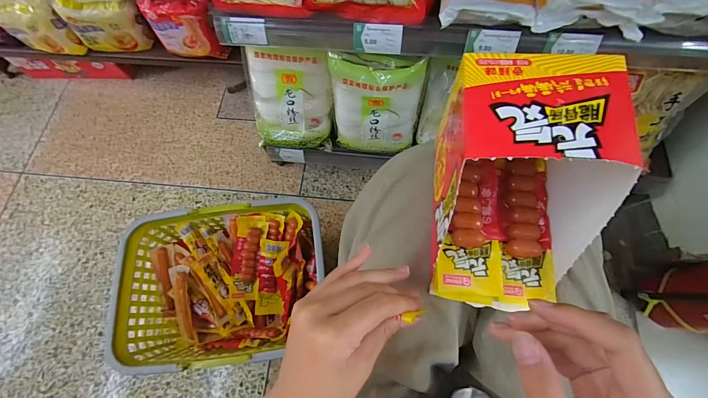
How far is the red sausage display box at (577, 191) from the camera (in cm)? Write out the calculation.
Edges: (526, 54), (526, 310)
True size ≈ 21.2 cm
Size in the image = 310 - 54 = 256 px
Focal length ≈ 320 px
Distance = focal length · true size / size in the image = 320 · 21.2 / 256 = 26.5 cm
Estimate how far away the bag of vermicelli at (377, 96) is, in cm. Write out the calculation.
Edges: (377, 54), (377, 153)
True size ≈ 19.6 cm
Size in the image = 153 - 54 = 99 px
Distance = focal length · true size / size in the image = 320 · 19.6 / 99 = 63.4 cm
